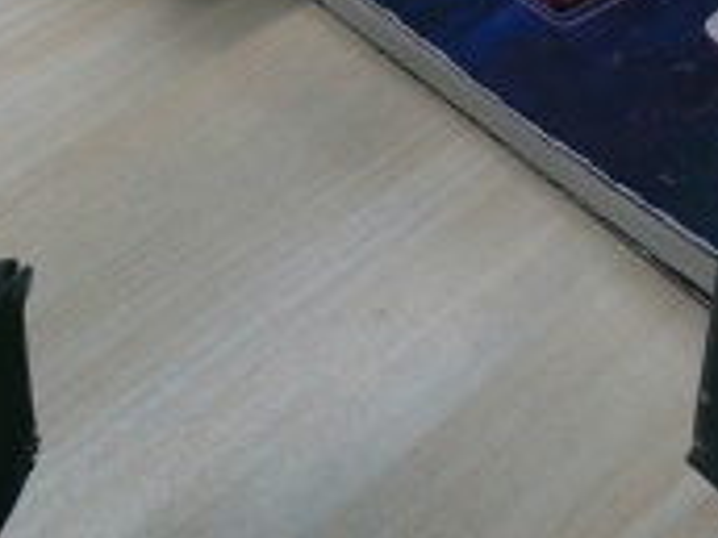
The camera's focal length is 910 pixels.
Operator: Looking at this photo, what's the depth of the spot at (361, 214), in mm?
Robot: Depth: 156 mm.
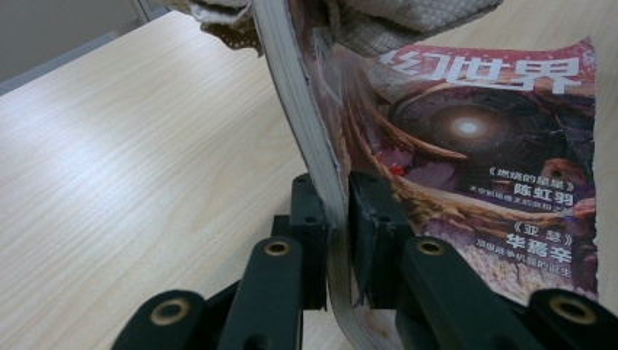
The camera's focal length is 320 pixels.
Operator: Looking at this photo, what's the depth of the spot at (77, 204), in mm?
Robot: Depth: 222 mm.
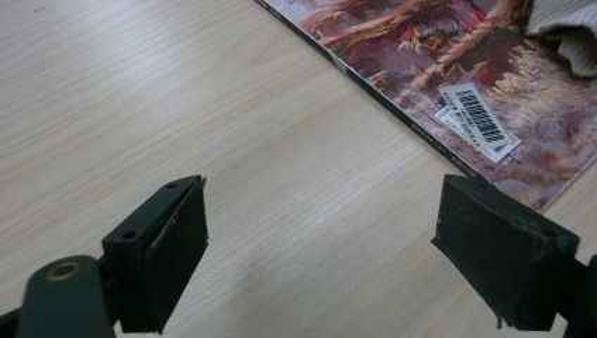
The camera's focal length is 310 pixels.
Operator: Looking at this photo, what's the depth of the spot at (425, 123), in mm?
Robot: Depth: 149 mm.
